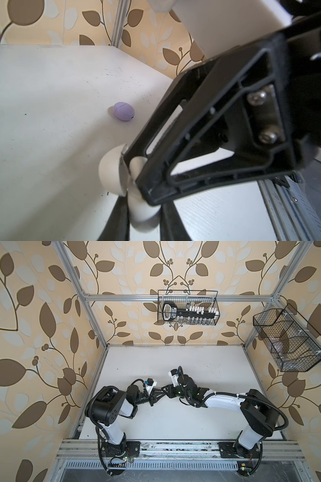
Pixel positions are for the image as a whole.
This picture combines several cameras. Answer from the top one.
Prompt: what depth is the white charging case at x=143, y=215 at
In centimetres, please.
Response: 7.3

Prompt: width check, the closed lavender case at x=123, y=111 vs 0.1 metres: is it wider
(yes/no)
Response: no

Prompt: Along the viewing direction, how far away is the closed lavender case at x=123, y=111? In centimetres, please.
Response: 29.2

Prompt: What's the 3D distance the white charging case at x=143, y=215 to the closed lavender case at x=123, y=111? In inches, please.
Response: 9.2

